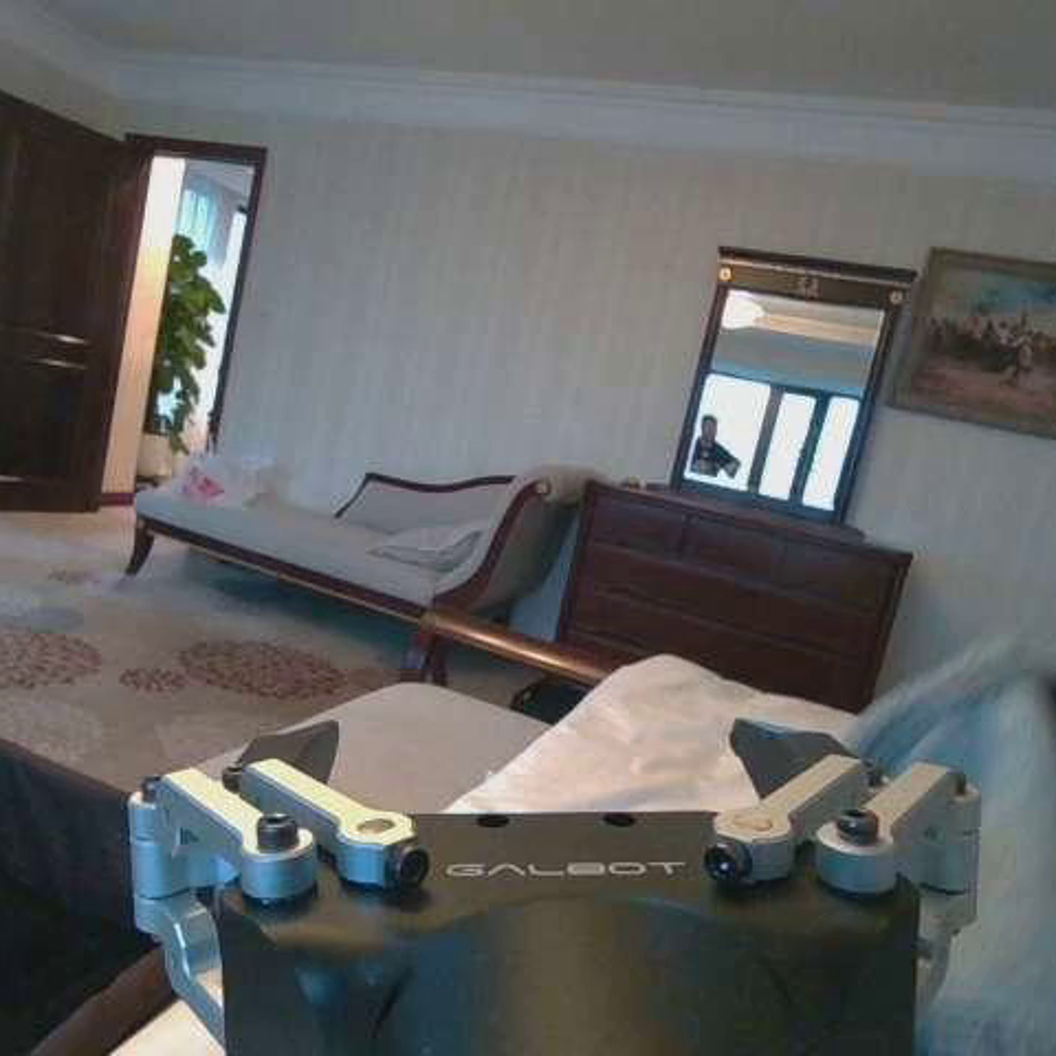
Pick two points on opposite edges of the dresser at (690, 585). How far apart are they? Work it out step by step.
Actual size ≈ 149.8 cm
Endpoints: (573, 561), (890, 628)
Size in the image = √((890 - 573)² + (628 - 561)²) = 324 px
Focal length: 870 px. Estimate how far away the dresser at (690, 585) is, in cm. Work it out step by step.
Distance from the camera = focal length × actual size / size in the image = 870 × 149.8 / 324 = 402.2 cm
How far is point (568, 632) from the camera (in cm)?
442.3
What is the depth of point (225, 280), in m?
6.60
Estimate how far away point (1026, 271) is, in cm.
421.3
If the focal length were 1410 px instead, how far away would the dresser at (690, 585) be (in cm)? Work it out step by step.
Distance from the camera = focal length × actual size / size in the image = 1410 × 149.8 / 324 = 651.9 cm
